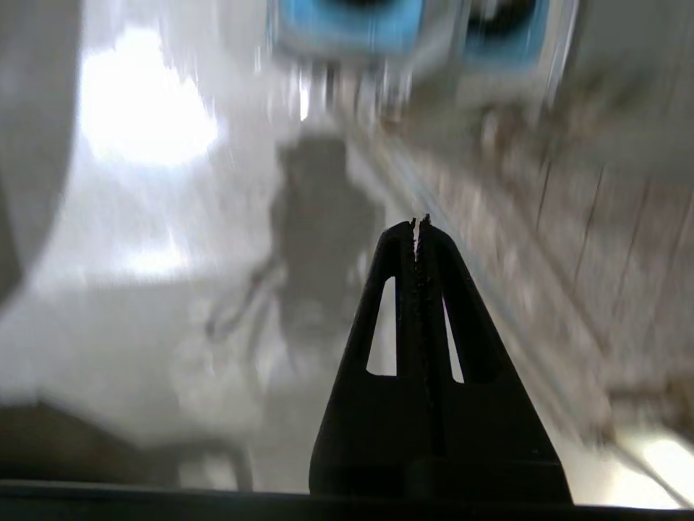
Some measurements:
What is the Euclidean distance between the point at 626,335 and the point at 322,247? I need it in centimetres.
49.6
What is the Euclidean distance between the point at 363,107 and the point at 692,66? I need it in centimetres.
45.7
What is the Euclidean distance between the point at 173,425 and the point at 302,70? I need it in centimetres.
43.0
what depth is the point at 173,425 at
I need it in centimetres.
55.6
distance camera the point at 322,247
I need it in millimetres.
548
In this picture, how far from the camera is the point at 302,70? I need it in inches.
19.2
